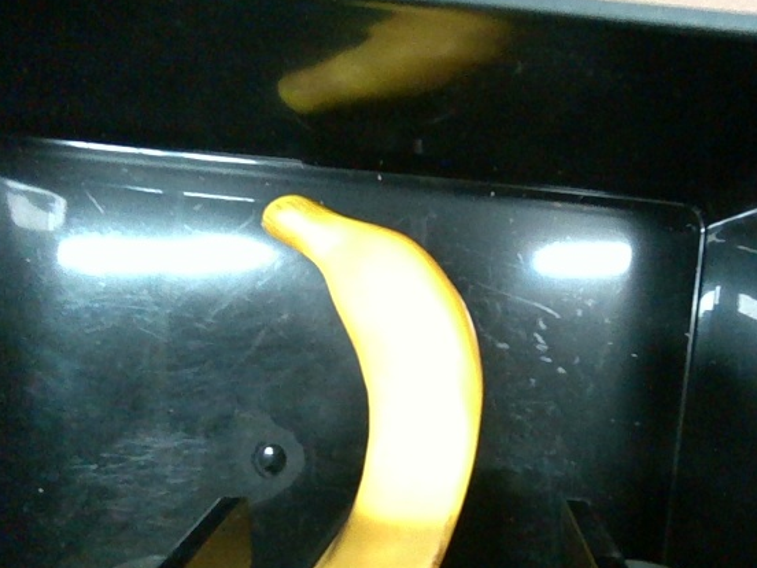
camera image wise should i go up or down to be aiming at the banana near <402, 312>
up
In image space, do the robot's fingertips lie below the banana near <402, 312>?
yes
